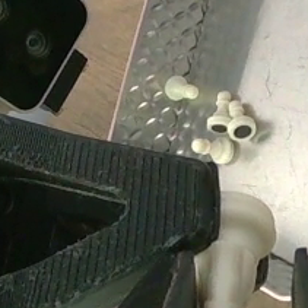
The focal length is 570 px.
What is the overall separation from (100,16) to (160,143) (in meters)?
0.18

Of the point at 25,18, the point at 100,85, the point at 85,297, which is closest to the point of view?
the point at 85,297

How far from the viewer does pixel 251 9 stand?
0.33 meters

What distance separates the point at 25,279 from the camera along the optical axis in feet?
0.34

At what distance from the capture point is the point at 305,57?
29.1 centimetres

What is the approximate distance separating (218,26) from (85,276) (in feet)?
0.91

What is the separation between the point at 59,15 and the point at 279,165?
16.0cm

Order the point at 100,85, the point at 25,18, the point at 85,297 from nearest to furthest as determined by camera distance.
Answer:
the point at 85,297
the point at 25,18
the point at 100,85

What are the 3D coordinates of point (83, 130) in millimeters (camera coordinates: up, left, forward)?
(21, 57, 492)

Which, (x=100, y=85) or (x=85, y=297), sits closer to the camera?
(x=85, y=297)

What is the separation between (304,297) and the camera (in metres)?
0.08

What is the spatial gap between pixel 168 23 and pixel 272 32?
0.231 ft

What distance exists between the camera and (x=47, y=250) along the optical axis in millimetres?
149

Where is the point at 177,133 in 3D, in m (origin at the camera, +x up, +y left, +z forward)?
(0.014, -0.016, 0.375)

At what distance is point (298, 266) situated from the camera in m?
0.09

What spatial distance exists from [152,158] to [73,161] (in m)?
0.02

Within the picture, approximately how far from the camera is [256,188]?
311 millimetres

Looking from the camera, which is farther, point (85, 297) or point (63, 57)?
point (63, 57)

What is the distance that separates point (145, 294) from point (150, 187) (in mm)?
29

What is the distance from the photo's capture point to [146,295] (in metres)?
0.08

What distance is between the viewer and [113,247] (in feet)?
0.34

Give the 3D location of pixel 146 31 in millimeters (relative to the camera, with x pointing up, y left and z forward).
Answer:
(75, 4, 346)
